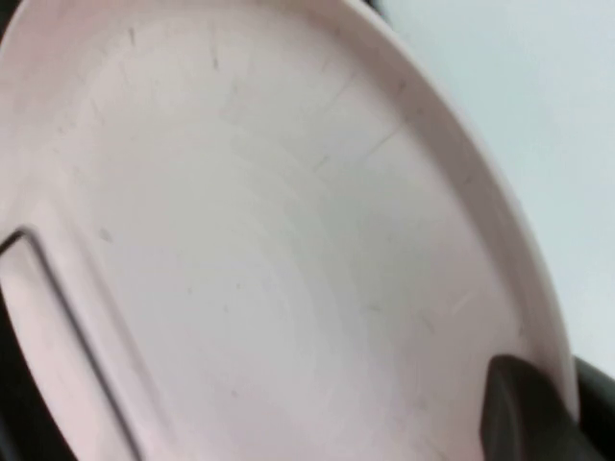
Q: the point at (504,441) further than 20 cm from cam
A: no
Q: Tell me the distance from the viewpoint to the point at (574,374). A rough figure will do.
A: about 10 cm
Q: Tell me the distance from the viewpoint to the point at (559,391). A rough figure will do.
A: about 10 cm
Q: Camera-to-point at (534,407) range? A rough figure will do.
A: about 9 cm
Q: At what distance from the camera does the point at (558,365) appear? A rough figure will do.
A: about 11 cm
